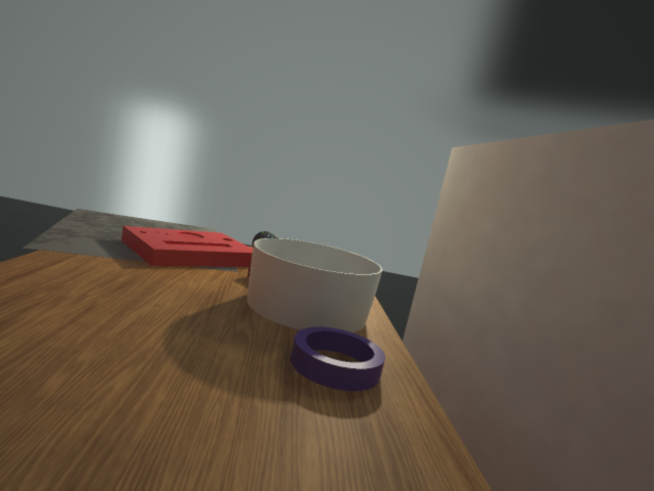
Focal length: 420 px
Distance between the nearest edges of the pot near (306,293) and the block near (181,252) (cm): 11.7 centimeters
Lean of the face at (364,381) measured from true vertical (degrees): 0 degrees
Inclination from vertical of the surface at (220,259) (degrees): 0 degrees
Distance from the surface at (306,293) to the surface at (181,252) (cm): 27.9 centimeters
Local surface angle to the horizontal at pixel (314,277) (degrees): 88 degrees
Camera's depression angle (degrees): 9 degrees
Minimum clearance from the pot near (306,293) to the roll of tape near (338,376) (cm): 3.6 centimeters
